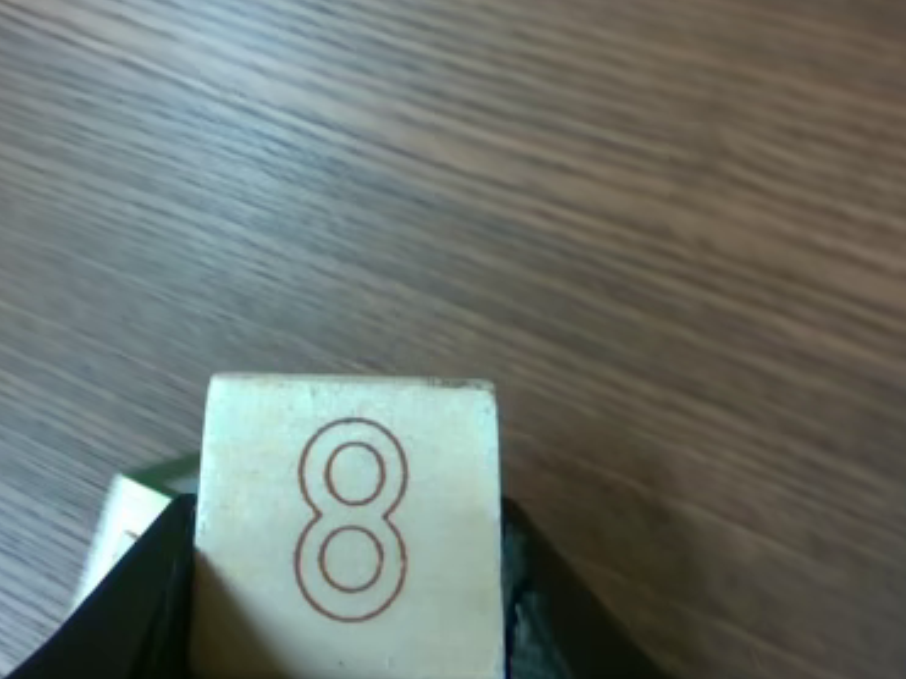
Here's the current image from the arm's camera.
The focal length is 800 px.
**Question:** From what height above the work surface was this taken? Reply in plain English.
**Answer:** The camera is at 14.4 cm.

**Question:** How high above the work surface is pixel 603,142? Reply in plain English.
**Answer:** It's 0.0 cm up.

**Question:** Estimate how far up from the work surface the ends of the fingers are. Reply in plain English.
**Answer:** I'd estimate 4.9 cm.

